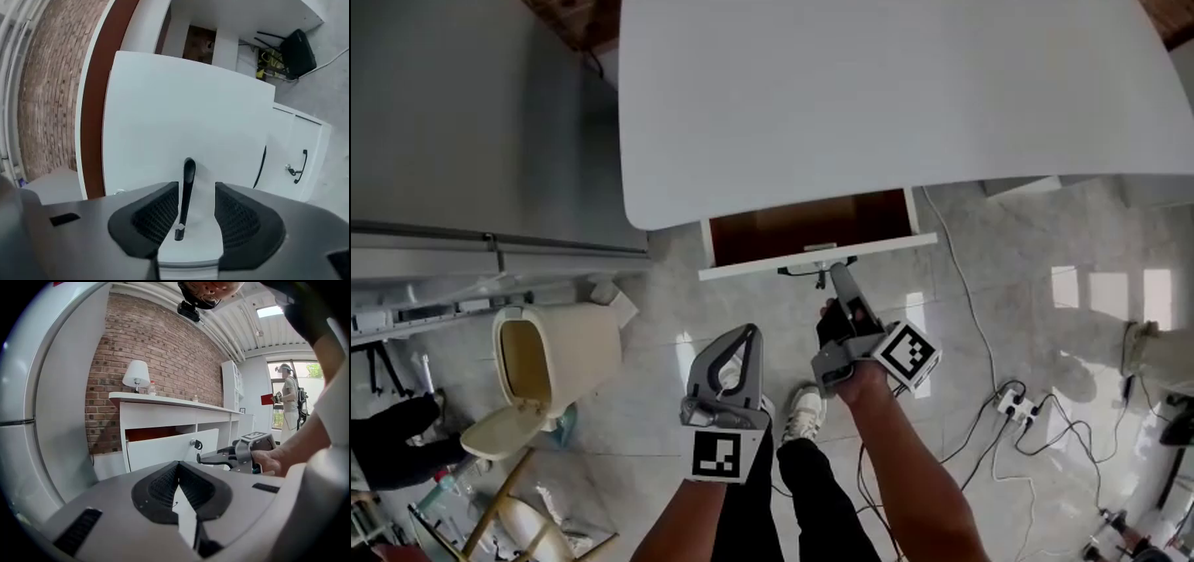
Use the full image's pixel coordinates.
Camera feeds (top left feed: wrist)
Of the surface at (149, 23) and the surface at (122, 181), is the latter farther from the camera? (yes/no) No.
how far away is the surface at (99, 89) from the camera in this shot Approx. 18.7 cm.
Which of the two, the surface at (144, 168) or the surface at (182, 50), is further from the camera? The surface at (182, 50).
Give me the depth of the surface at (92, 140). Approx. 20.1 cm.
Let me know the depth of the surface at (197, 43). Approx. 60.7 cm.
Roughly how far is the surface at (197, 43) from the surface at (149, 23) in the actual scene? Approx. 61.1 cm.
Can you estimate how far the surface at (182, 50) is from the surface at (92, 140)? Approx. 65.0 cm.
